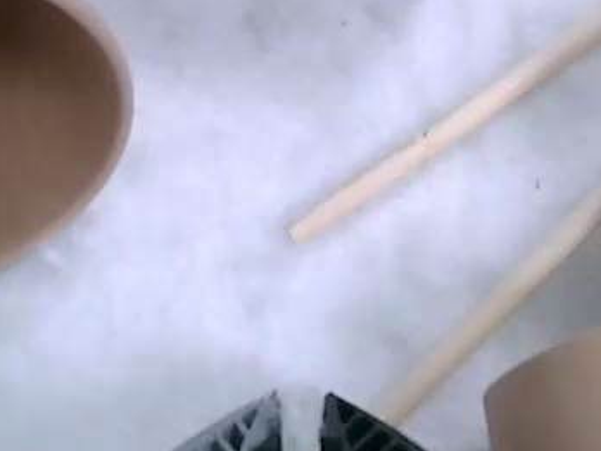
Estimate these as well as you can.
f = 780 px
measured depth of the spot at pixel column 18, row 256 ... 14.8 cm
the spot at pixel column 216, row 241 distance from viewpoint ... 15.2 cm
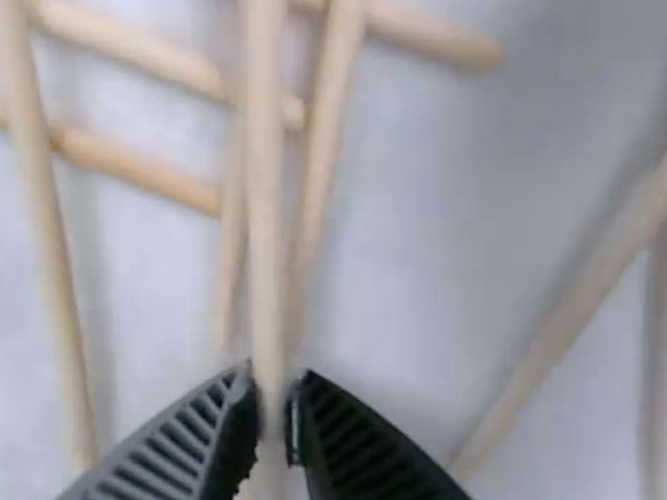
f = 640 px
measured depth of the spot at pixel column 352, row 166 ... 11.8 cm
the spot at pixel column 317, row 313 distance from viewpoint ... 13.0 cm
